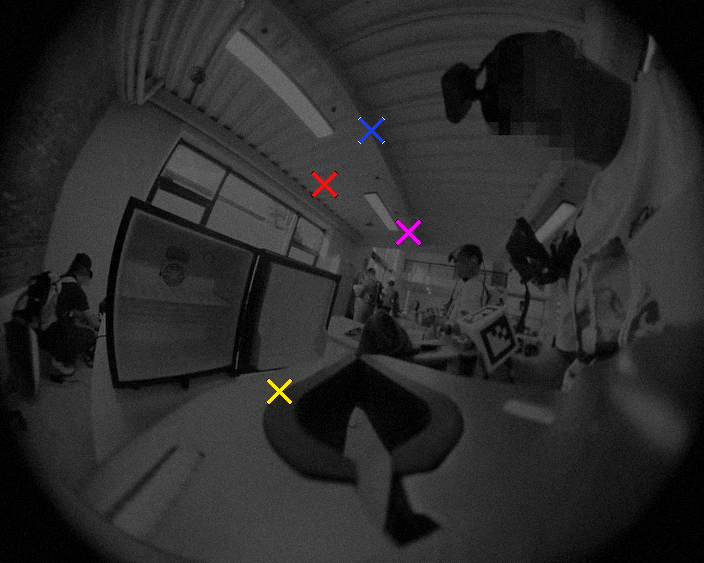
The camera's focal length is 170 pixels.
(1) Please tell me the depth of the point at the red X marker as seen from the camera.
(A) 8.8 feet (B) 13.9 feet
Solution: A
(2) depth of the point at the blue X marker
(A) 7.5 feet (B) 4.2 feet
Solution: B
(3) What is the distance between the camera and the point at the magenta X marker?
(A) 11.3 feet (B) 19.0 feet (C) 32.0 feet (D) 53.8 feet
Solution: A
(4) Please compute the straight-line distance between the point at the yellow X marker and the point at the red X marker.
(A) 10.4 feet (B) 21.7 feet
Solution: A
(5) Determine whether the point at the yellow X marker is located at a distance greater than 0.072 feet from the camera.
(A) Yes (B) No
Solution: A
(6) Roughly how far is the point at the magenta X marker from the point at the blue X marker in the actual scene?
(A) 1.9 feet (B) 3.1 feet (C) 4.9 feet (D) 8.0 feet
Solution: D
